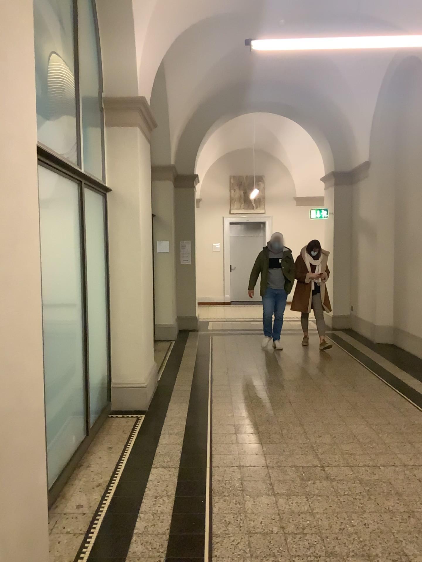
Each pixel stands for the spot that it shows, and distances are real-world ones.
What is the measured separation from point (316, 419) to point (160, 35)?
3.98 m

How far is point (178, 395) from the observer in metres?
4.98

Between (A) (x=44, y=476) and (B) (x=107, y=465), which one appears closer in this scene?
(A) (x=44, y=476)

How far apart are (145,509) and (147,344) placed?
2273 millimetres

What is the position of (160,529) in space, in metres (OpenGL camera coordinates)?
(-0.28, -1.42, -2.61)

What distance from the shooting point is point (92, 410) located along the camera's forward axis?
4098mm

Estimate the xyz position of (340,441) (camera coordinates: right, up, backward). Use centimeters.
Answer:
(106, -135, -379)

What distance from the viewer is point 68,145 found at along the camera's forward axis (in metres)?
3.20

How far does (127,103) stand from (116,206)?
1032 millimetres

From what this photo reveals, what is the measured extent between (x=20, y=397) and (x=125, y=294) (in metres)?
2.99

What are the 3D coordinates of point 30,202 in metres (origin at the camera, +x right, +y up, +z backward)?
(-0.64, 0.26, -1.68)

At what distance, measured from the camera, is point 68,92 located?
10.8 ft

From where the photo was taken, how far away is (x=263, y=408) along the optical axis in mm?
4555

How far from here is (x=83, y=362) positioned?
3.68 meters

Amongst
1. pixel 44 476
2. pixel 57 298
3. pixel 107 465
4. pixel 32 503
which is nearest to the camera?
pixel 32 503

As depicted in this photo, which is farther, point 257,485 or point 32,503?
point 257,485

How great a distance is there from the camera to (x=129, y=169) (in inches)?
183

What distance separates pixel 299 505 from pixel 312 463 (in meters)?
0.59

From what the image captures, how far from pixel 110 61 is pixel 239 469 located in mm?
3759

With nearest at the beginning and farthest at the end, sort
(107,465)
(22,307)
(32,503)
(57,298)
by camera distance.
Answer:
1. (22,307)
2. (32,503)
3. (57,298)
4. (107,465)

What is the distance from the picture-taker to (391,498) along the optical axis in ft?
9.61

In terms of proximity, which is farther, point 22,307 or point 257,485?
point 257,485

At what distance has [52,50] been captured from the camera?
297cm
